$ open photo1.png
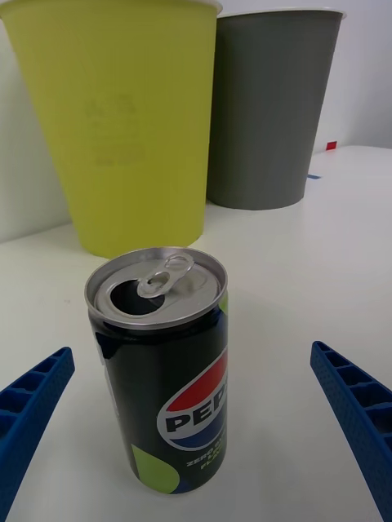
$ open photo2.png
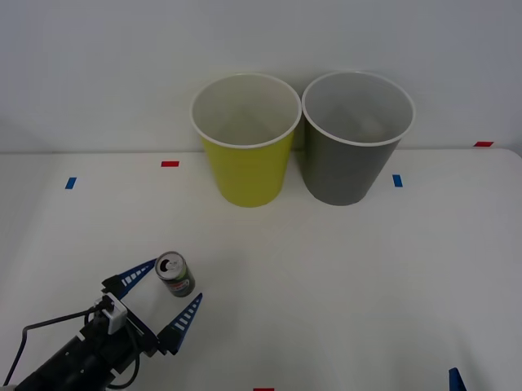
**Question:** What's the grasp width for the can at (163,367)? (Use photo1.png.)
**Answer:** 1.9 inches.

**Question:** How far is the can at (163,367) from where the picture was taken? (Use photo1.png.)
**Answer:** 4.1 inches.

